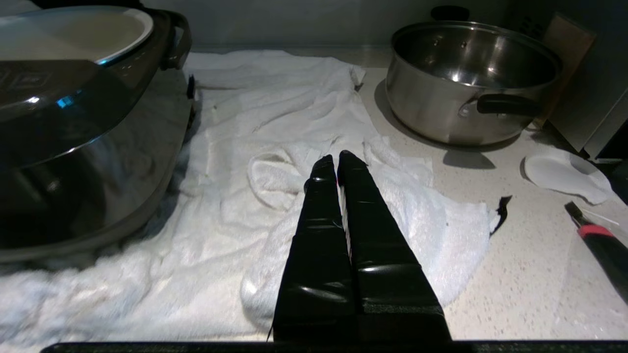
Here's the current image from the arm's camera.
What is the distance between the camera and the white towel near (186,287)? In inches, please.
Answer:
Its depth is about 12.1 in.
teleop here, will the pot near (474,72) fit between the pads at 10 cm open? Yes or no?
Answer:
no
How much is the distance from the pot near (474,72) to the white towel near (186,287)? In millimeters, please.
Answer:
576 mm or so.
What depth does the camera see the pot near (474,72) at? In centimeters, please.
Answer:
Roughly 57.1 cm from the viewpoint.
